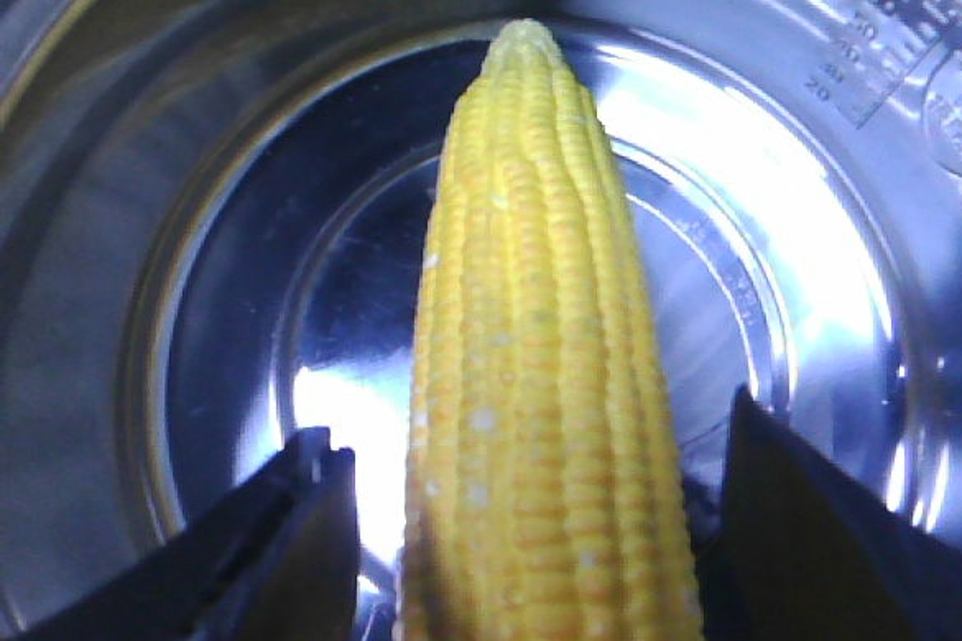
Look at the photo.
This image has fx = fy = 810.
1. What left/right and up/down correction puts the corn at pixel [546, 557] dead ahead of the jaws (millimeters)? Roughly is fine. Return JSON. Positive means right and down.
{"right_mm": 0, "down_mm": 3}
2. i need the depth for the corn at pixel [546, 557]
Give it in millimeters. Roughly is fine. Return JSON.
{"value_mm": 106}
